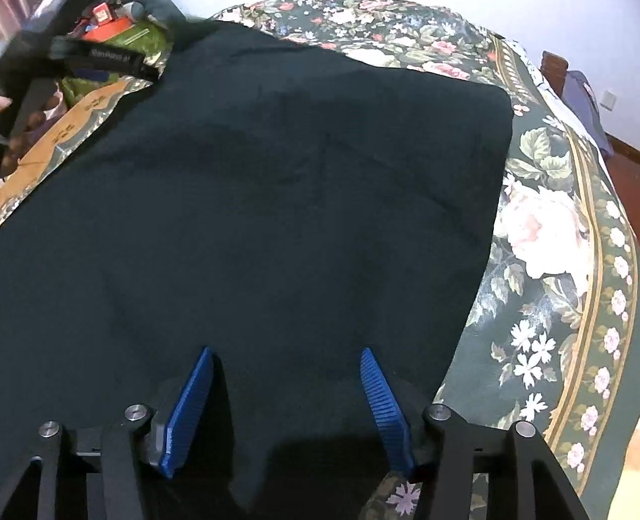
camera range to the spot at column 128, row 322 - 12.4 centimetres.
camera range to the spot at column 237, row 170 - 15.5 centimetres.
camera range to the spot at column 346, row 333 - 11.8 centimetres.
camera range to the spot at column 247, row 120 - 17.0 centimetres.
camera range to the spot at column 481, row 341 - 12.1 centimetres.
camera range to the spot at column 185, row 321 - 12.3 centimetres.
